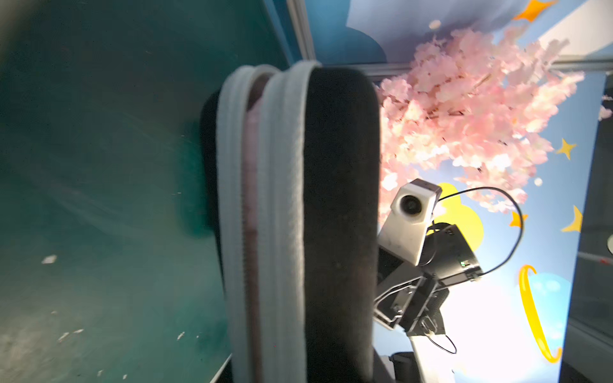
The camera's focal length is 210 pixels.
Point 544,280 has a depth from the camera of 73.8 centimetres.
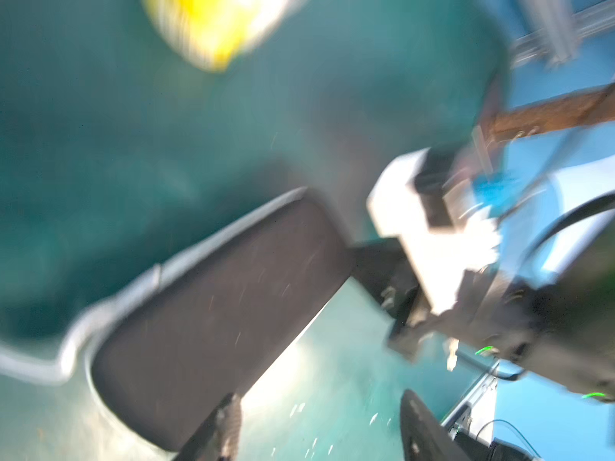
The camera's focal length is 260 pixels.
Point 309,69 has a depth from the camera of 22.7 centimetres.
